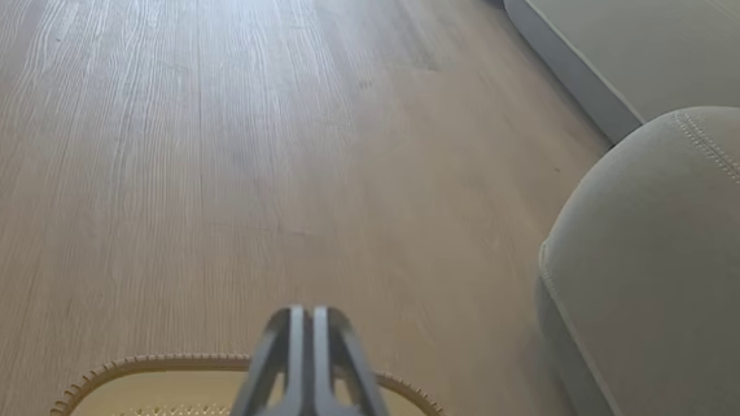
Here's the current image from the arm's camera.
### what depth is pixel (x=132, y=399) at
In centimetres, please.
45.0 centimetres.

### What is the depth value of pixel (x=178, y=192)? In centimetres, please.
82.9 centimetres.

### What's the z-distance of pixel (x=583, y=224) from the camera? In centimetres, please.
69.2 centimetres.

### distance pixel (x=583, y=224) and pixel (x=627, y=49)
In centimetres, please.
71.0 centimetres.

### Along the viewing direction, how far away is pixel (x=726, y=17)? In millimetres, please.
1097 millimetres.

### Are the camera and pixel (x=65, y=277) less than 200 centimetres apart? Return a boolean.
True

